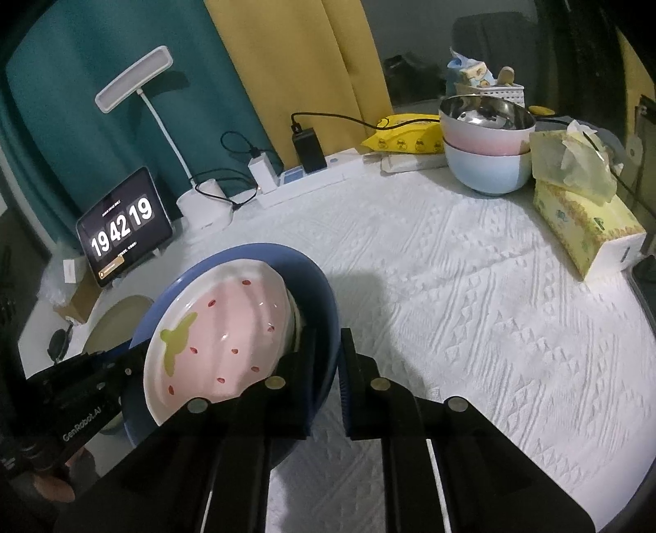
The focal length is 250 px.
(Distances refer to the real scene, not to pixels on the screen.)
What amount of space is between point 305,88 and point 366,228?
0.853ft

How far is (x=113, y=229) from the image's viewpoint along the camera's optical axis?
40.0cm

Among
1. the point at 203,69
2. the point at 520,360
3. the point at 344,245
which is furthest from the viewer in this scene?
the point at 203,69

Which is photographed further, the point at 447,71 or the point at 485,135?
the point at 447,71

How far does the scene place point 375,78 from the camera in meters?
0.321

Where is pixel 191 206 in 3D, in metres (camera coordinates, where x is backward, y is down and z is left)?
(-0.409, -0.111, 0.246)

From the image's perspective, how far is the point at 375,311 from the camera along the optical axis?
206 millimetres

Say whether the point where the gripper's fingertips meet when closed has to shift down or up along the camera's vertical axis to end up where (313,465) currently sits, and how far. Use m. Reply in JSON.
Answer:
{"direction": "down", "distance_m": 0.097}

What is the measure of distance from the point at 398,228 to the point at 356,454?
22.5 centimetres

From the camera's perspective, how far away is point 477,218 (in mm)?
236

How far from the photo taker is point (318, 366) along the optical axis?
106 mm

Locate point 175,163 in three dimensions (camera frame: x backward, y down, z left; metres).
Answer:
(-0.406, -0.204, 0.295)

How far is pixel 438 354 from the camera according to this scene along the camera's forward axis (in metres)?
0.161

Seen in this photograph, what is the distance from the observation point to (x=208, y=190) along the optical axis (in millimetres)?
406

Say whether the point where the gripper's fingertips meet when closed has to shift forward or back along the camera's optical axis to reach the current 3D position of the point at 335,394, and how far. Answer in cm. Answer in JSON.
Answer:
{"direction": "forward", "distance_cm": 3.7}

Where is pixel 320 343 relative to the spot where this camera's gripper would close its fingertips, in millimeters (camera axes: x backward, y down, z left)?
(15, -1, 3)

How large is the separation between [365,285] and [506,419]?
16.7cm

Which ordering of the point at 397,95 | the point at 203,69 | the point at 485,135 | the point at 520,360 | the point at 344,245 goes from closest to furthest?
the point at 520,360 < the point at 485,135 < the point at 344,245 < the point at 203,69 < the point at 397,95

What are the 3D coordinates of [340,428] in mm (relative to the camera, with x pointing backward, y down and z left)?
(-147, 110, -11)

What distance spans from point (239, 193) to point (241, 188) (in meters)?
0.011

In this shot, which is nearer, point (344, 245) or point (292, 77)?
point (344, 245)

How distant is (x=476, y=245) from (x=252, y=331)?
0.703 ft

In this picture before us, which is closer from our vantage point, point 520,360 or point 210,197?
point 520,360

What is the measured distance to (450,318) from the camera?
17.6cm

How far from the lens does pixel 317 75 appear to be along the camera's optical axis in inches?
12.39

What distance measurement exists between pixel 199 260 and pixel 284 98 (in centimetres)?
29.7

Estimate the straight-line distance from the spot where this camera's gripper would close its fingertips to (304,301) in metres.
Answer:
0.025
